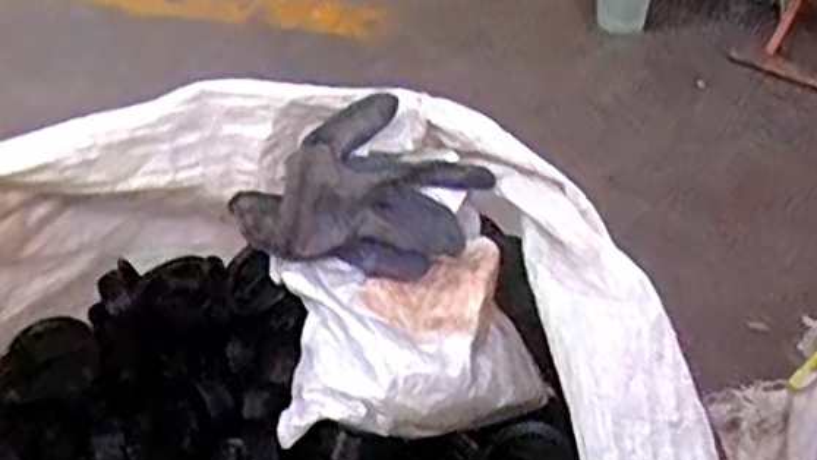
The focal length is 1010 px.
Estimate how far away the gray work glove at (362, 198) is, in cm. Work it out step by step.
Edge pixels: (240, 231), (397, 102)
Real size ≈ 14.9 cm
Apparent size = √((397 - 240)² + (231 - 102)²) = 203 px
Distance = focal length × real size / apparent size = 1010 × 14.9 / 203 = 74.1 cm
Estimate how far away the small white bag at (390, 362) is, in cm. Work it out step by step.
Edge pixels: (291, 389), (549, 389)
Real size ≈ 18.5 cm
Apparent size = 549 - 291 = 258 px
Distance = focal length × real size / apparent size = 1010 × 18.5 / 258 = 72.4 cm
